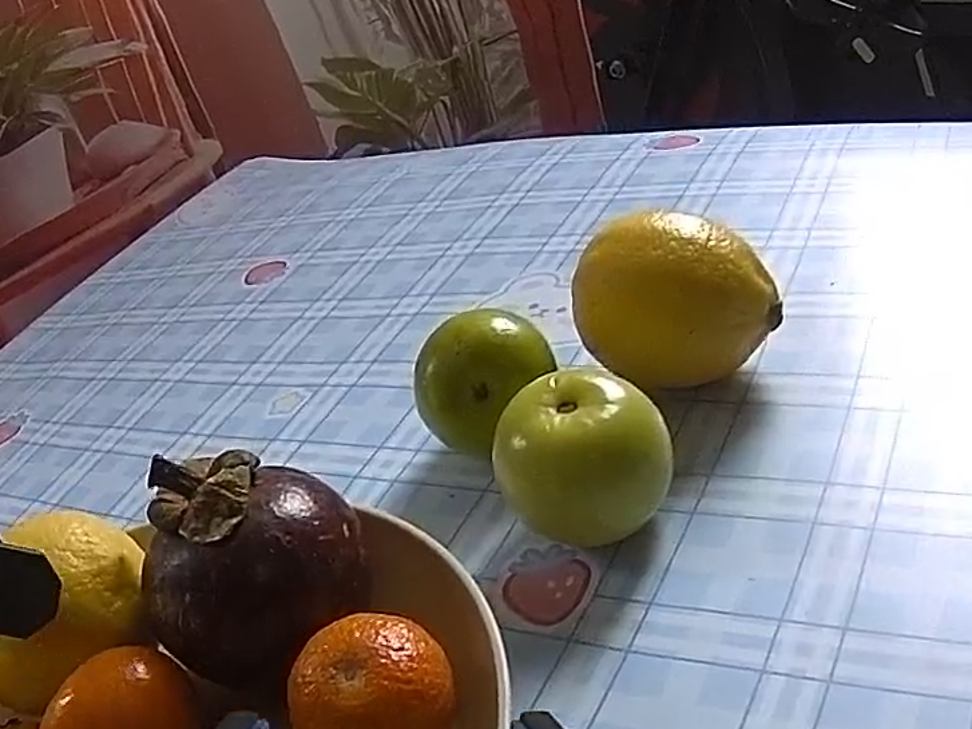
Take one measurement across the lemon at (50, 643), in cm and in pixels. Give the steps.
True size ≈ 5.9 cm
Opposite edges: (21, 714), (102, 516)
Size in pixels = sqrt((102 - 21)^2 + (714 - 516)^2) = 214 px
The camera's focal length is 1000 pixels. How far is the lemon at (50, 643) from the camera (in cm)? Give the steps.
Distance = focal length * true size / size in pixels = 1000 * 5.9 / 214 = 27.6 cm
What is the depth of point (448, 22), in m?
1.089
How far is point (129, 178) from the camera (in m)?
0.978
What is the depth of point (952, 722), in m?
0.183
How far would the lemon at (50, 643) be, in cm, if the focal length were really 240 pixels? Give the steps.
Distance = focal length * true size / size in pixels = 240 * 5.9 / 214 = 6.6 cm
